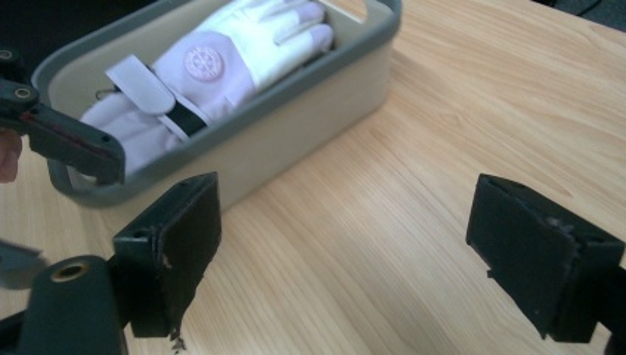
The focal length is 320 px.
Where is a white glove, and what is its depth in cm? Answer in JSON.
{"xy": [262, 36], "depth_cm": 26.9}
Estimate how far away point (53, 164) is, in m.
0.201
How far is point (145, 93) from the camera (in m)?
0.238
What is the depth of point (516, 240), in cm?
7.7
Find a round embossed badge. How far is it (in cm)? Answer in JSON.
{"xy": [203, 59], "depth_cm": 25.4}
